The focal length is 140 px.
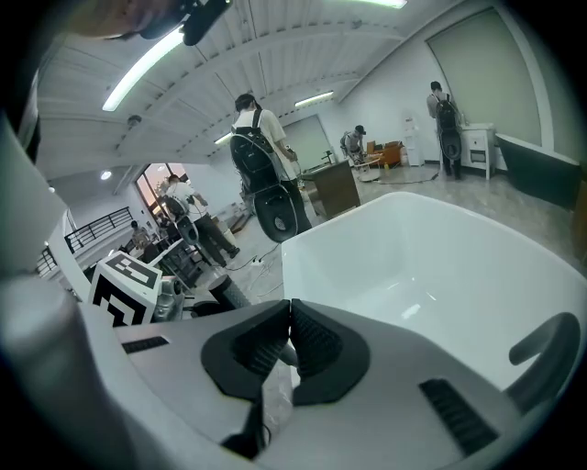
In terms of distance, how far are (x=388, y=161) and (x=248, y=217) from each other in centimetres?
480.9

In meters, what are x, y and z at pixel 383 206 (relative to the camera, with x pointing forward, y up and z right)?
(0.687, 0.154, 0.504)

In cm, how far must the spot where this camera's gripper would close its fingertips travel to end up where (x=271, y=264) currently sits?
166.5

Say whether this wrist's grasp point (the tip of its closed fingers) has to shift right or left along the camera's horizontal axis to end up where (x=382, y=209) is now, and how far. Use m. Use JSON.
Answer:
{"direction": "right", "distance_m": 0.499}

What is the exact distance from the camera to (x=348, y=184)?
1514 mm

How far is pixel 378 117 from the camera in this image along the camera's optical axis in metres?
2.894

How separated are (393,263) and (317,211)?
1508mm

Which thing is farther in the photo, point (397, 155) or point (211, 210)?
point (211, 210)

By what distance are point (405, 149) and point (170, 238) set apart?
693.7 cm

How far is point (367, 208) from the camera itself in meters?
0.699

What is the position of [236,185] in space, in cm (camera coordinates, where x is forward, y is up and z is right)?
(515.1, 190.5, -226.7)

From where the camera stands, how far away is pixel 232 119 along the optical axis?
298.2 cm

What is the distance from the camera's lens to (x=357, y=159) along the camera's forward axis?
9.163 feet

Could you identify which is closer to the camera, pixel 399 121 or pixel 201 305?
pixel 201 305

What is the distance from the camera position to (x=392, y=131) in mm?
2800

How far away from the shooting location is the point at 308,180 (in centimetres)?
173.2

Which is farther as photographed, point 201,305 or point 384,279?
point 384,279

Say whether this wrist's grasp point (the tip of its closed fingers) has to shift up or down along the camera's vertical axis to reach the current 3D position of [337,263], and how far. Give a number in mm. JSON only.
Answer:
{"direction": "down", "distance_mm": 117}

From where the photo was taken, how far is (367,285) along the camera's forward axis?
0.777 meters

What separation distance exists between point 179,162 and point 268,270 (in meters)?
4.367

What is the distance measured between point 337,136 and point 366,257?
5.366m

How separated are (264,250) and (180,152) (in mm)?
3900

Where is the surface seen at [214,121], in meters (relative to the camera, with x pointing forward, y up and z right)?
(2.621, 2.787, -1.962)

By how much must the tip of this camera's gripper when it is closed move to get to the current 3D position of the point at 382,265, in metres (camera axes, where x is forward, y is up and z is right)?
(0.631, -0.139, 0.544)

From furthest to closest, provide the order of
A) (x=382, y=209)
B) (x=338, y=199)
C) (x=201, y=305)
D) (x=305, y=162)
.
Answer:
(x=305, y=162)
(x=338, y=199)
(x=382, y=209)
(x=201, y=305)

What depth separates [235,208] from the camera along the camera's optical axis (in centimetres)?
541.9

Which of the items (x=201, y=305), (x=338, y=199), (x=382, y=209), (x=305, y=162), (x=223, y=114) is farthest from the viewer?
(x=305, y=162)
